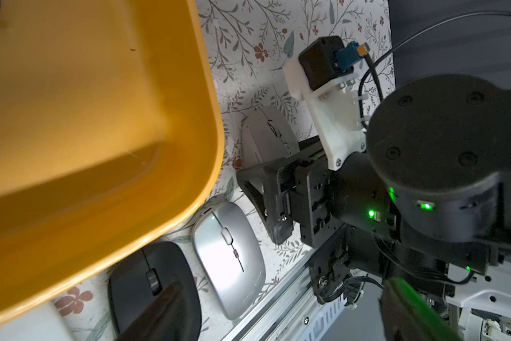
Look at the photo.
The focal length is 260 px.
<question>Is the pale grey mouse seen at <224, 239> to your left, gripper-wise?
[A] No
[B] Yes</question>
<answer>[B]</answer>
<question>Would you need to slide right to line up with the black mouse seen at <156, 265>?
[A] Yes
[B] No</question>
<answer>[B]</answer>
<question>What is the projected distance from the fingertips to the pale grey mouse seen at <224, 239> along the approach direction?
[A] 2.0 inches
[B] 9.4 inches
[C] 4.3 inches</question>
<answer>[C]</answer>
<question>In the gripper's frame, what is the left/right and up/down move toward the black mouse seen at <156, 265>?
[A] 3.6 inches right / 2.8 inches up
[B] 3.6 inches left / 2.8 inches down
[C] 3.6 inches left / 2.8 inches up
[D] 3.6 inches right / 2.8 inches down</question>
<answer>[B]</answer>
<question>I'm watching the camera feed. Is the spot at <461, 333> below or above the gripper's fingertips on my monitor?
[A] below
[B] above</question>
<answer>[A]</answer>
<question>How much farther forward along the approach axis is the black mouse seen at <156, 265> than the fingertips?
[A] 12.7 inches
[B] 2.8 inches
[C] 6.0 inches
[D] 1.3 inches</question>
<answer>[B]</answer>
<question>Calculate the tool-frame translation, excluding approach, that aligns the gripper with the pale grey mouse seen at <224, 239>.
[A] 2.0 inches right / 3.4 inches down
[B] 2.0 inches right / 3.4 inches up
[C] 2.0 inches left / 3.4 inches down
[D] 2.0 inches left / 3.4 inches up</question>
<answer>[C]</answer>
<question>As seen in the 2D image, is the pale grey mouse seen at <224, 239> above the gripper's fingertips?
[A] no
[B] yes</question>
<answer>[B]</answer>
